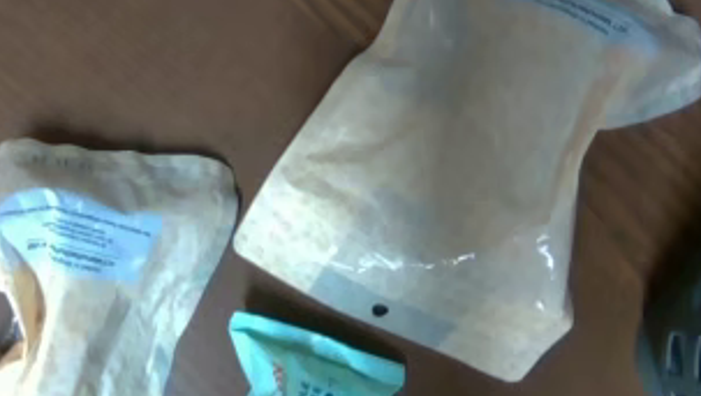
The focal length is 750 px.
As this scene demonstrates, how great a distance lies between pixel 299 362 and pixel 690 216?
0.707 feet

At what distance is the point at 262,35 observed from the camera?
375 mm

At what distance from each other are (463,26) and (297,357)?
0.168 m

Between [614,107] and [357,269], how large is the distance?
13.1cm

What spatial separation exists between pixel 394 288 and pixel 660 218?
14.5cm

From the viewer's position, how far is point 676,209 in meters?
0.411

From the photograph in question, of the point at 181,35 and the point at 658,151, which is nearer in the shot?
the point at 181,35

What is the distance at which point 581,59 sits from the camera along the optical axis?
0.348 meters

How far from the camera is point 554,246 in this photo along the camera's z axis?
1.128ft

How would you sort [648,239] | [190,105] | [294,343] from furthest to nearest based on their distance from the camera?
[648,239] > [190,105] > [294,343]

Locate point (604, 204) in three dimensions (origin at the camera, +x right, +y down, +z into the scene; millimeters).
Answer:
(123, 4, 404)

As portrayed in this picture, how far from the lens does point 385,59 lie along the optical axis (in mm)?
364

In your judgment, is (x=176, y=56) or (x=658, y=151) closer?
(x=176, y=56)

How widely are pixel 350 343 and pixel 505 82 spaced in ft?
0.459

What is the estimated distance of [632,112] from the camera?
0.369 m

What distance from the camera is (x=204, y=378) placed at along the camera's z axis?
356 millimetres

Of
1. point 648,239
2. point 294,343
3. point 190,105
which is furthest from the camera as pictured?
point 648,239

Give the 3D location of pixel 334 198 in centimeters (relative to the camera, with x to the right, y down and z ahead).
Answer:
(-0.9, 0.0, 35.2)

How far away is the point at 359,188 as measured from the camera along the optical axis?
1.155 ft

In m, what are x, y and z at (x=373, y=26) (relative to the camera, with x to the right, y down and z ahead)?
(0.009, -0.085, 0.386)

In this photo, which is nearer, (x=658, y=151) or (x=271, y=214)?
(x=271, y=214)

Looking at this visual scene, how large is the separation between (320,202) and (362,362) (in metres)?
0.077

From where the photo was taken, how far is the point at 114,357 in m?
0.327
